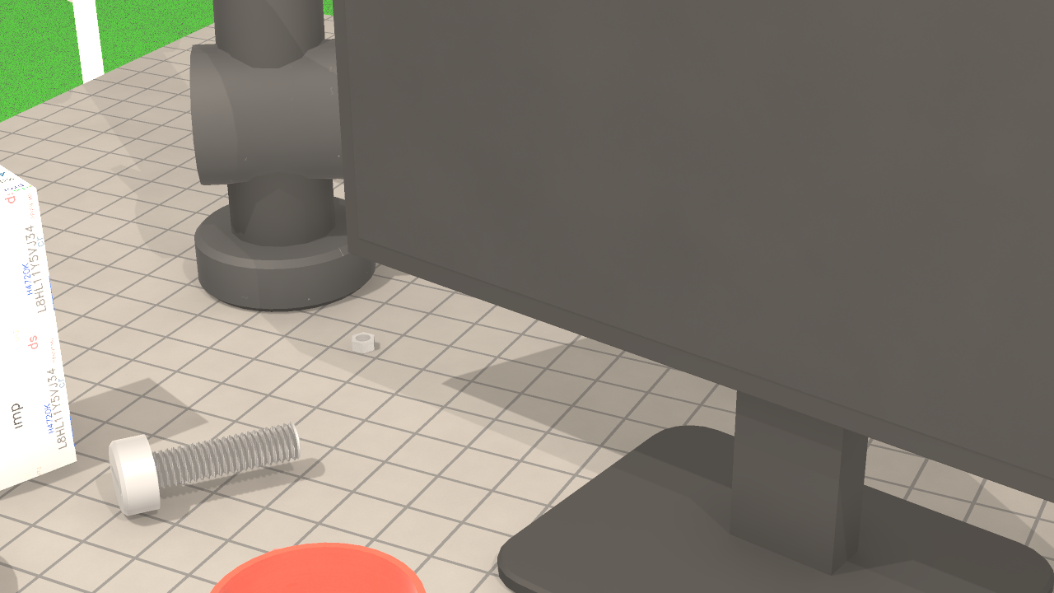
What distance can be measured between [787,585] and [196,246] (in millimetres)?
464

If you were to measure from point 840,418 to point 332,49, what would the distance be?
1.415ft

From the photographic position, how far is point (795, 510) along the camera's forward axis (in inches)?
31.11

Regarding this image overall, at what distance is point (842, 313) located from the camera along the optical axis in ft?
2.37

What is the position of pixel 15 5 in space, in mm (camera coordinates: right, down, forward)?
(-1302, -740, 4380)

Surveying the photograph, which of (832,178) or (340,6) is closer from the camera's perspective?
(832,178)

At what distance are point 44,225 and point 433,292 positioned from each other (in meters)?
0.29

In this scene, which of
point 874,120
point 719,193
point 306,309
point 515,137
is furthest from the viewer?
point 306,309

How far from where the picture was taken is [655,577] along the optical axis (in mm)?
791

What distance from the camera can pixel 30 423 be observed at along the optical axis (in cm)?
87.7

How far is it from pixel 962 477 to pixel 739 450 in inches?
5.96

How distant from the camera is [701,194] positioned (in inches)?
29.36

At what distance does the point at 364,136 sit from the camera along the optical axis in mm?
868

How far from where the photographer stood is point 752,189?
727 millimetres

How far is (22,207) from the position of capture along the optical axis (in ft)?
2.73

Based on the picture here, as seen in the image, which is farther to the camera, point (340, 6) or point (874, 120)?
point (340, 6)

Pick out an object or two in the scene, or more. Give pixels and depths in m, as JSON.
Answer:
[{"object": "bolt", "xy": [192, 462], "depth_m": 0.857}]

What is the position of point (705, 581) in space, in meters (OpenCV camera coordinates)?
(0.082, 0.130, 0.787)
